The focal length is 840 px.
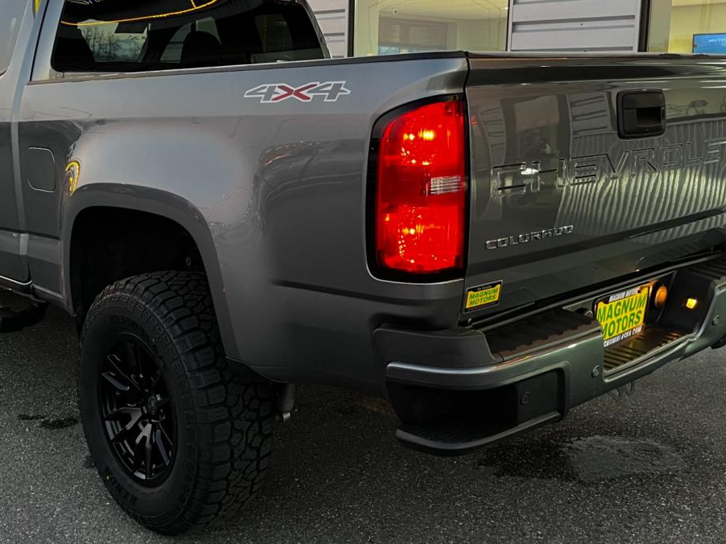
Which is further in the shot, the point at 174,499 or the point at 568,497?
the point at 568,497

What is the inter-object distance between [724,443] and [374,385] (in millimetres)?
2079

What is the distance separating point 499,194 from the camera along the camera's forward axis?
2180 mm

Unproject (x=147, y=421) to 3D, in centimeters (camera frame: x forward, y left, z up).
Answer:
(282, 72, -50)

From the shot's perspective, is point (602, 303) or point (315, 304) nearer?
point (315, 304)

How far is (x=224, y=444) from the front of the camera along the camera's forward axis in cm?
251

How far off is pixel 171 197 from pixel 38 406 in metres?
1.74

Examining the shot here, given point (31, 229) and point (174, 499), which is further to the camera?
point (31, 229)

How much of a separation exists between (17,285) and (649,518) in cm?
260

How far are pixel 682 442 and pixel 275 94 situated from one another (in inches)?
93.8

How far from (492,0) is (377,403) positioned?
477cm

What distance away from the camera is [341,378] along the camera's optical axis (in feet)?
7.56

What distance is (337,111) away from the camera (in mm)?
2142

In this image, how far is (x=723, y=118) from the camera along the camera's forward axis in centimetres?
298

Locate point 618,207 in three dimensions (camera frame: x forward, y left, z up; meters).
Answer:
(2.57, -0.76, 0.20)

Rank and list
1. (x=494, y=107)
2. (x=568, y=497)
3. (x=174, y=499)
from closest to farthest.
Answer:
(x=494, y=107), (x=174, y=499), (x=568, y=497)

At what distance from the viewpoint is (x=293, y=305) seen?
7.54ft

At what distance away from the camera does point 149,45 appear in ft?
12.2

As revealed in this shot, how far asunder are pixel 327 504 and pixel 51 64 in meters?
2.04

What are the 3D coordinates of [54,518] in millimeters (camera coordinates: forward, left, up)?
(2842, 1040, -830)

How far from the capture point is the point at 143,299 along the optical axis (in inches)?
104

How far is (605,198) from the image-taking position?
2.51 meters

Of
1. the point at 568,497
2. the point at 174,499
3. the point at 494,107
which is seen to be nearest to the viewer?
the point at 494,107
